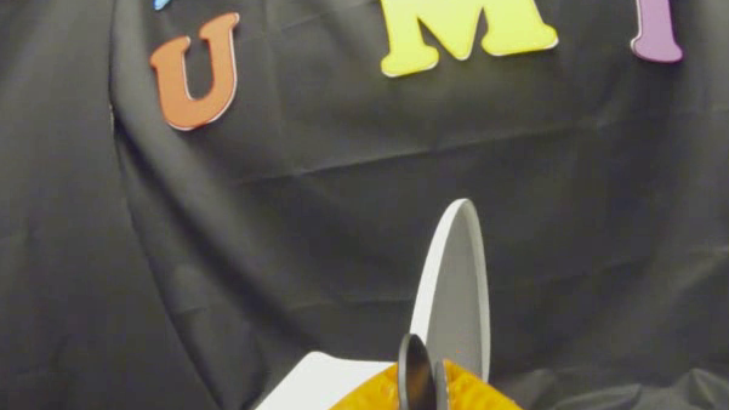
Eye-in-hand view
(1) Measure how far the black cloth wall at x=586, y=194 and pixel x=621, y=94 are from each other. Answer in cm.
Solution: 27.2 cm
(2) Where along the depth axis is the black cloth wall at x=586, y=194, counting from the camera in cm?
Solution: 75.5 cm
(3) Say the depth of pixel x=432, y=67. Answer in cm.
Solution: 78.3 cm
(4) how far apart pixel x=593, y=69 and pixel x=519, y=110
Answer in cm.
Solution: 20.0 cm
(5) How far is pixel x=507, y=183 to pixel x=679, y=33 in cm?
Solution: 59.2 cm
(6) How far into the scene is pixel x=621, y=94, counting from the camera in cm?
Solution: 66.8 cm
